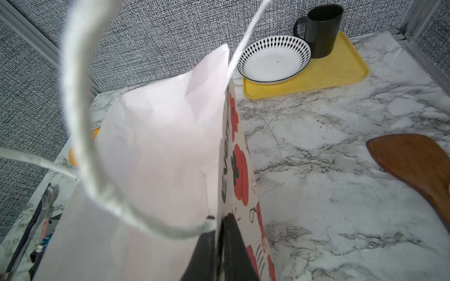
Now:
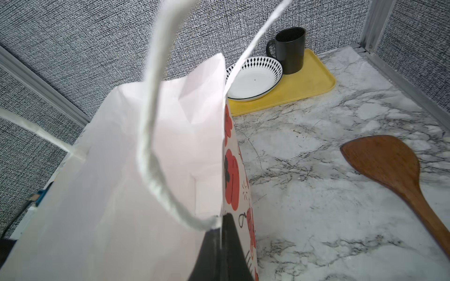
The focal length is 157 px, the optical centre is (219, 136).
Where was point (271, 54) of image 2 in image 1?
[298, 34]
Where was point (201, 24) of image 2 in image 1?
out of view
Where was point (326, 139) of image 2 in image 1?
[352, 133]
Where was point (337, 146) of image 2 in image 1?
[363, 141]
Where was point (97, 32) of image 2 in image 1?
out of view
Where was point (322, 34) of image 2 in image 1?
[359, 14]
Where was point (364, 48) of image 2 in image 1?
[403, 35]
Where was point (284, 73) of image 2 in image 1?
[312, 57]
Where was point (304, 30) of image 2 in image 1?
[341, 9]
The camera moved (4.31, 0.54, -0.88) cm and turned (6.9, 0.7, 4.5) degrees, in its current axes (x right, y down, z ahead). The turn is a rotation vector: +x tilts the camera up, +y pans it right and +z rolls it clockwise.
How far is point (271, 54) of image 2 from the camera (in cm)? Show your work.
Same point in image 1: (298, 34)
Lens distortion: small, but non-square pixels can throw off triangulation
Estimated depth ~ 55.6 cm
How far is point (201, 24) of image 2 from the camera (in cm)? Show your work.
Same point in image 1: out of view, so can't triangulate
Estimated depth ~ 49.7 cm
